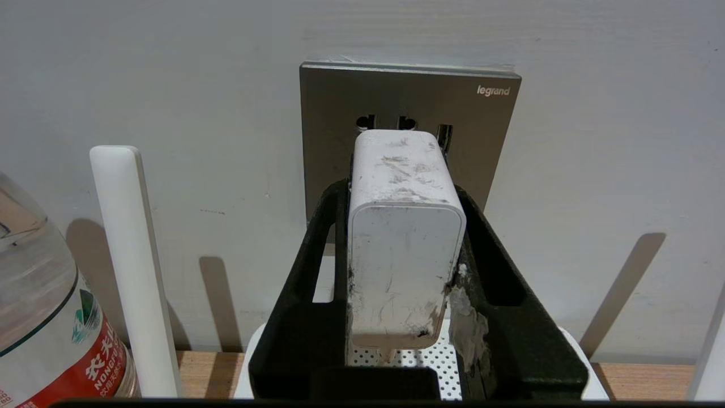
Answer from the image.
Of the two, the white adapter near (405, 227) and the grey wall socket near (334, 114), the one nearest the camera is the white adapter.
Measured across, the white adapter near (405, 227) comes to 3.1 cm.
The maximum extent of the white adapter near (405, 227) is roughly 7.2 cm.
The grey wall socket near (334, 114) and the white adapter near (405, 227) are 7.4 cm apart.
